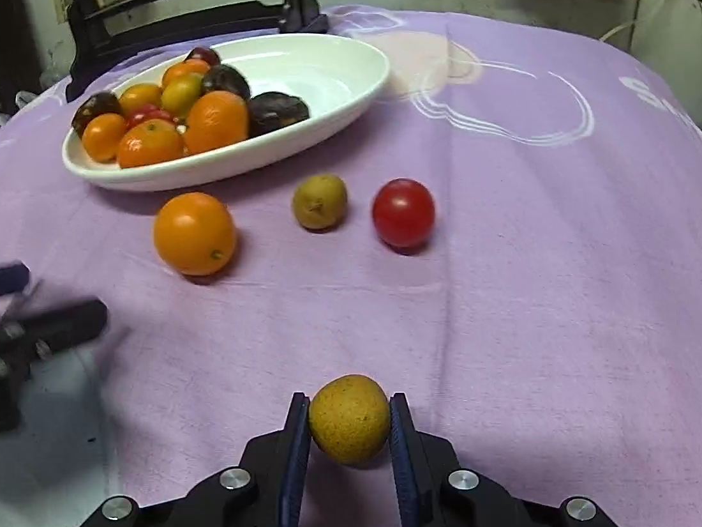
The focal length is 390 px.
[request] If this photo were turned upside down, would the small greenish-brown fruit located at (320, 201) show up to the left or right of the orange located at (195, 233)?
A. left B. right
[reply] A
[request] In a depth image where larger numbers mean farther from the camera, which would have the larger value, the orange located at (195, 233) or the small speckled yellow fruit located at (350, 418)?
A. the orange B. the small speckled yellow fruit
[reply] A
